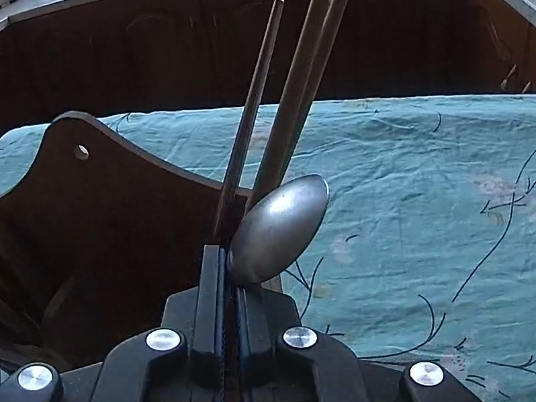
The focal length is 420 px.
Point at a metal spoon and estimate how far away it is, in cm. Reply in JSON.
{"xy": [280, 230], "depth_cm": 10.0}
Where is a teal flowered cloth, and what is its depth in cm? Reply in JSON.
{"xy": [483, 227], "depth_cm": 27.5}
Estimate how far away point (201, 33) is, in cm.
116.5
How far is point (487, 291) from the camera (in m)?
0.231
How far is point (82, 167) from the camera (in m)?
0.160
